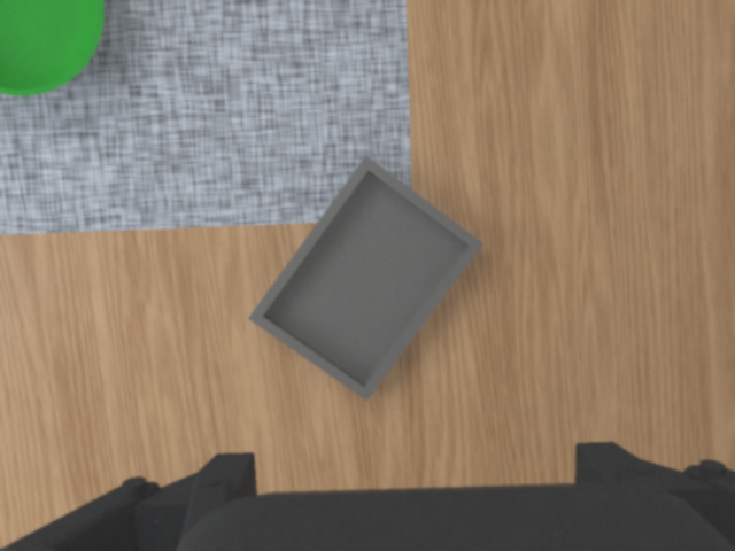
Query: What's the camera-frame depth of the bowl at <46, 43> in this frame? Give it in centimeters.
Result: roughly 29.3 cm
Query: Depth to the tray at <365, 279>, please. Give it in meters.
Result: roughly 0.316 m
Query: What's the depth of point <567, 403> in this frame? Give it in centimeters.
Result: roughly 33.3 cm
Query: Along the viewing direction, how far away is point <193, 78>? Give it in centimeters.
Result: roughly 30.3 cm
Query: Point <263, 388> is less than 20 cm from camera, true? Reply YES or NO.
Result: NO
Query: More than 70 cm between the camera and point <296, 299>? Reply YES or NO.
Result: NO
